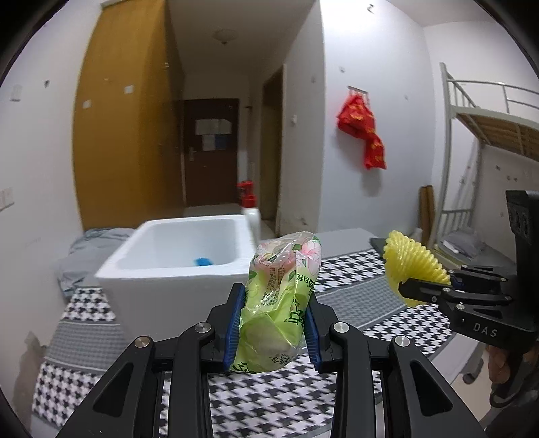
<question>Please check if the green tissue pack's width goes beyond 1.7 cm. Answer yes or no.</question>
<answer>Yes</answer>
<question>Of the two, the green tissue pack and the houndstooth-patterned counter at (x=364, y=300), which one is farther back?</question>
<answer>The houndstooth-patterned counter</answer>
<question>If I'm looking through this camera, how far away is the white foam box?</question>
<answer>16.9 cm</answer>
